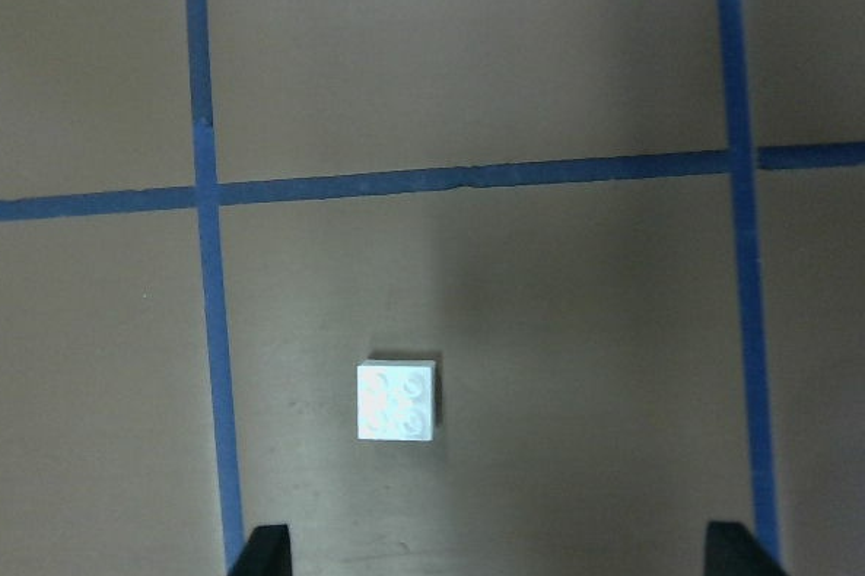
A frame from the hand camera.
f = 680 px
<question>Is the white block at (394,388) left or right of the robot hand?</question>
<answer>Left</answer>
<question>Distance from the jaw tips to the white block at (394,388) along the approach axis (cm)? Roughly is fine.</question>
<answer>13 centimeters</answer>
